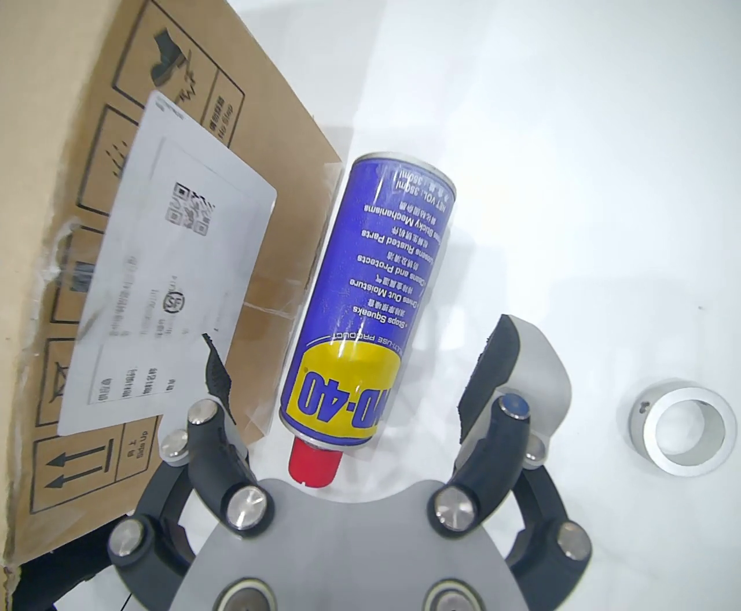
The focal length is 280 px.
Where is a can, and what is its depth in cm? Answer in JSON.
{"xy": [397, 200], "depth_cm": 14.7}
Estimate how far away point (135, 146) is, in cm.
9.4
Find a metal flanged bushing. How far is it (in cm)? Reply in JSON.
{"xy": [649, 416], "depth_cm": 15.2}
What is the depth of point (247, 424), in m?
0.22
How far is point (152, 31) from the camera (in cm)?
8.3
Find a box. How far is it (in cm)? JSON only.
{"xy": [83, 70], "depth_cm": 7.3}
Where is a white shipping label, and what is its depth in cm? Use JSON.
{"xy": [191, 210], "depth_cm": 12.2}
